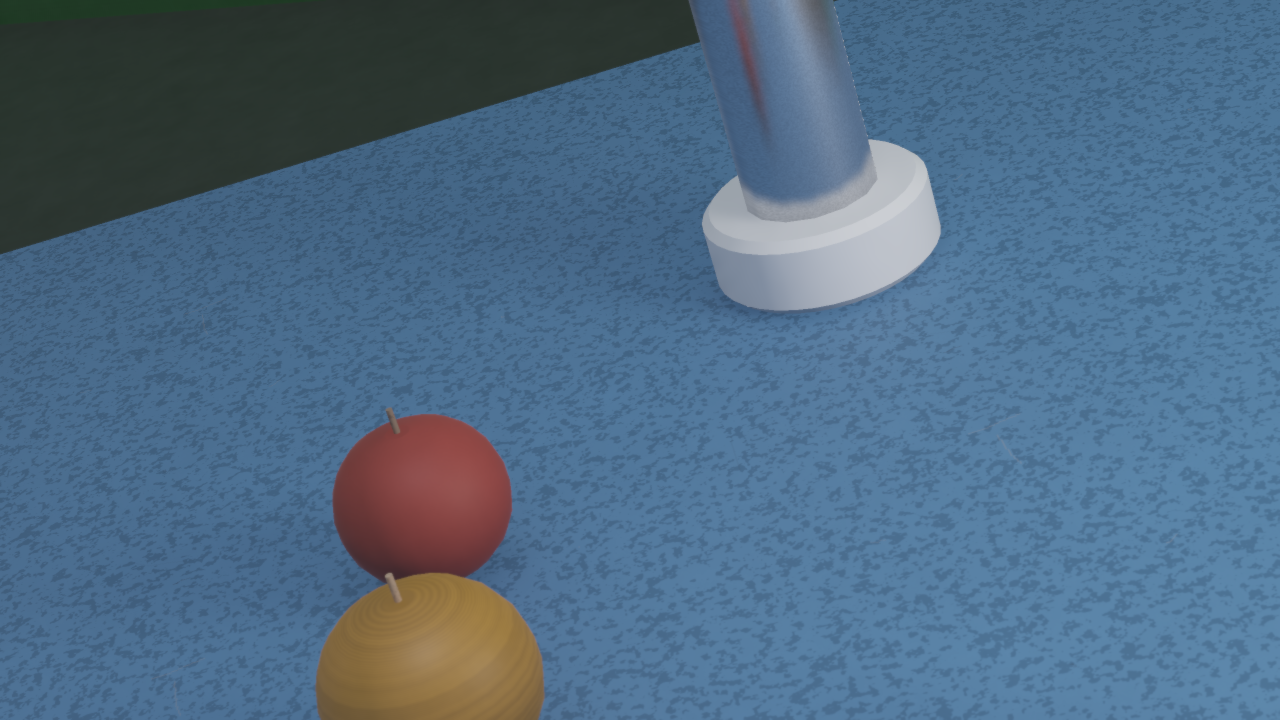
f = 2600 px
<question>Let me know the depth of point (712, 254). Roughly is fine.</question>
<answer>Point (712, 254) appears at a camera distance of 112cm.</answer>
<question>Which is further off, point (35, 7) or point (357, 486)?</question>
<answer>When point (35, 7) and point (357, 486) are compared by camera distance, the farther is point (35, 7).</answer>
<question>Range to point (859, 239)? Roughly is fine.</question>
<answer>In this image, the depth of point (859, 239) is roughly 108cm.</answer>
